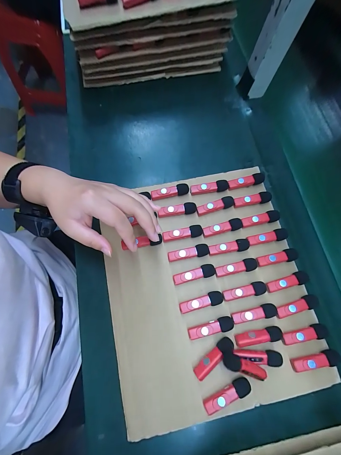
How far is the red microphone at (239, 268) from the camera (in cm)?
31.9
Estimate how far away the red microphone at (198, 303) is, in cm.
30.8
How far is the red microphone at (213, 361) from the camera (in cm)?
28.0
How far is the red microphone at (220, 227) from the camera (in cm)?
34.2
